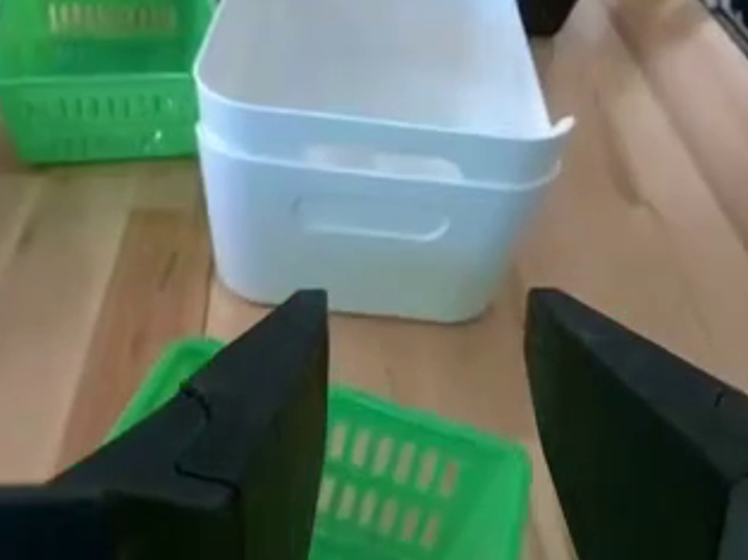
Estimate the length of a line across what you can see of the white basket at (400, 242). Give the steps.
Physical size ≈ 11.6 cm
Opposite edges: (208, 211), (511, 248)
Apparent size = sqrt((511 - 208)^2 + (248 - 211)^2) = 305 px
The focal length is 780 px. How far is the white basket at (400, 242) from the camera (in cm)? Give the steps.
Depth = focal length * physical size / apparent size = 780 * 11.6 / 305 = 29.7 cm
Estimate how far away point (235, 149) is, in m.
0.271
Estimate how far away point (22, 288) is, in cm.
31.8
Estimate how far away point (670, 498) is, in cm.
6.7
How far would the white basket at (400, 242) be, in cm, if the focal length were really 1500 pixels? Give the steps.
Depth = focal length * physical size / apparent size = 1500 * 11.6 / 305 = 57.0 cm
